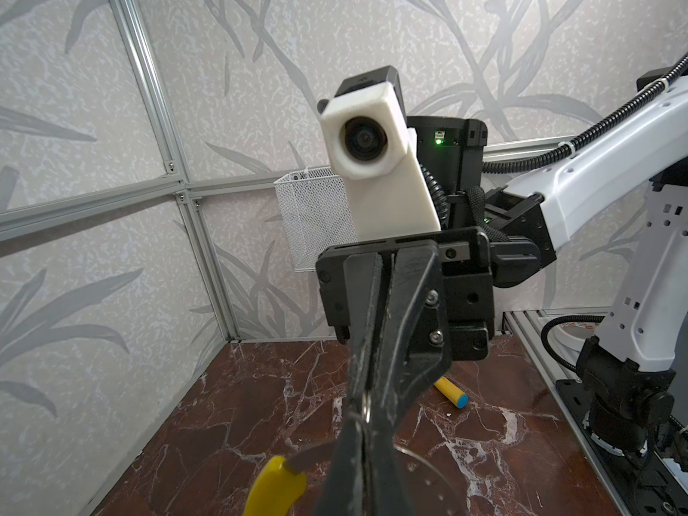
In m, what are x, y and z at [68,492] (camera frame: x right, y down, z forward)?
(-0.404, 0.323, 0.460)

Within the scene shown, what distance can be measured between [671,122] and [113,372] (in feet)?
2.63

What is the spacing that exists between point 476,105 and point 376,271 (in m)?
0.55

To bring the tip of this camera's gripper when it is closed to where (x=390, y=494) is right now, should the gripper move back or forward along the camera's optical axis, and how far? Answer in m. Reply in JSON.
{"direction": "back", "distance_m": 0.034}

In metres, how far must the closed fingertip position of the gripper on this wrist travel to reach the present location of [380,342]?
0.03

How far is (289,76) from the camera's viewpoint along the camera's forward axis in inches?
23.38

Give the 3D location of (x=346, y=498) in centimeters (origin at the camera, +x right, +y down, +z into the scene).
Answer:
(0.1, 4.7, 6.1)

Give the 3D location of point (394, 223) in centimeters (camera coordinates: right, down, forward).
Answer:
(3.1, -1.9, 17.1)

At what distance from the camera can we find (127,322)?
22.60 inches

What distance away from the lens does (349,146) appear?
0.14 m

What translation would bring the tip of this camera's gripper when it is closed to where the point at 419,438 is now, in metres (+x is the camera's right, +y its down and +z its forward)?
(0.115, 0.218, 0.358)

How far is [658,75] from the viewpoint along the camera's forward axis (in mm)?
248

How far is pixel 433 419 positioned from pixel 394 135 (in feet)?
1.57

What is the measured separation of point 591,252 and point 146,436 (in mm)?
966

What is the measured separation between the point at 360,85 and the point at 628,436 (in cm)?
50.9

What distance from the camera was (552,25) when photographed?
19.15 inches

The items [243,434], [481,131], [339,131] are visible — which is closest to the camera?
[339,131]

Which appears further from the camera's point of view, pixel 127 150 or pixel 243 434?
pixel 127 150

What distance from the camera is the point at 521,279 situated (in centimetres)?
22.3

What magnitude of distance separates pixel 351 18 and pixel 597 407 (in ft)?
2.36

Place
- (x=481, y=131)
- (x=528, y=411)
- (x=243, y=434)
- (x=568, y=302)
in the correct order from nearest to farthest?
(x=481, y=131) < (x=528, y=411) < (x=243, y=434) < (x=568, y=302)

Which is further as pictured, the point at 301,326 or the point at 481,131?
the point at 301,326

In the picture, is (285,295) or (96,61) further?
(285,295)

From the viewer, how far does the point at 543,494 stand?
1.162 feet

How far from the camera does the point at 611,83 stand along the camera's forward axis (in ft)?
1.63

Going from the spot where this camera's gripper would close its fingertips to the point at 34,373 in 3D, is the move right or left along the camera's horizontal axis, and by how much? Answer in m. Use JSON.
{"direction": "left", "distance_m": 0.435}

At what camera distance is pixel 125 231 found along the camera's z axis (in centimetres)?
58.0
